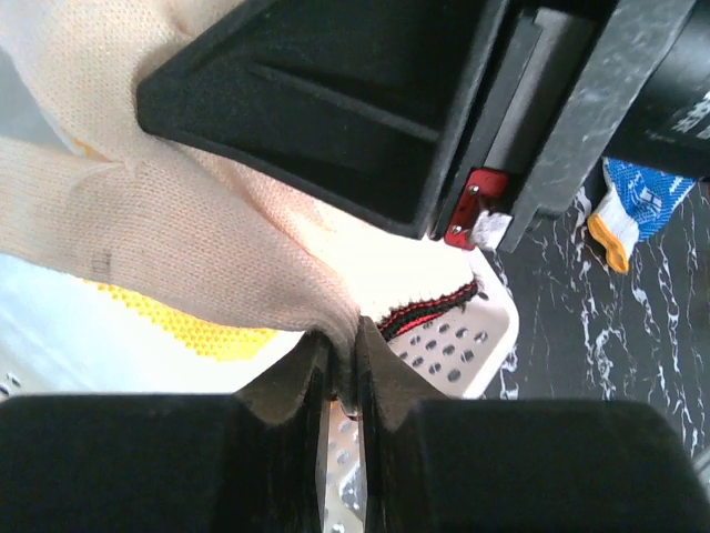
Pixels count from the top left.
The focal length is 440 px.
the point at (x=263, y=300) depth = 5 inches.
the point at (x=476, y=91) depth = 3 inches.
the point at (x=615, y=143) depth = 4 inches.
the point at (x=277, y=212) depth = 5 inches.
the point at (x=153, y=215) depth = 5 inches.
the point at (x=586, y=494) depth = 1 inch.
